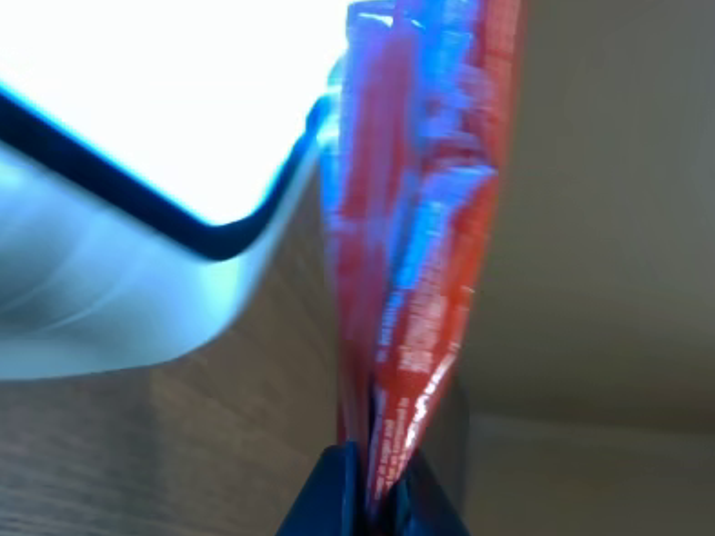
**Is pixel <226, 476> at less than 0.5m from the camera? Answer yes or no.**
Yes.

**Can you tell if pixel <0, 327> is closer to the camera than pixel <90, 406>? Answer yes or no.**
Yes.

**Determine whether pixel <392, 435> is positioned at a distance of less than 0.1m from the camera. Answer yes or no.**
Yes.

**Looking at this photo, is pixel <694, 71> or pixel <417, 531> farther from where the picture was taken?**
pixel <694, 71>

**Tell me the distance from the viewpoint to pixel <88, 73>. I need it in metres. Just the number.**
0.071

**Can you measure pixel <226, 476> to pixel <694, 71>, in metres? Just the number.**
0.256

